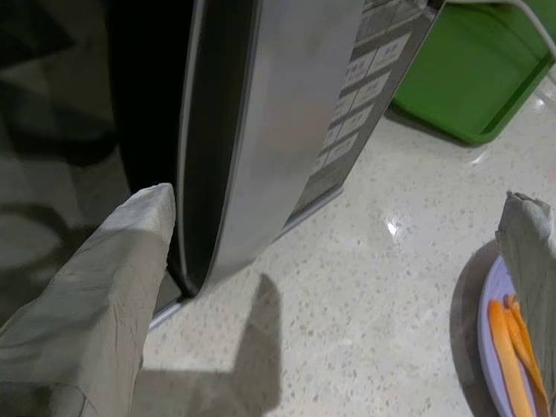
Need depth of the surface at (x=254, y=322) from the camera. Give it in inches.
Roughly 10.4 inches.

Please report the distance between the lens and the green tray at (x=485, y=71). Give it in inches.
16.3 inches from the camera.

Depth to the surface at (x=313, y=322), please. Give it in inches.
About 10.6 inches.

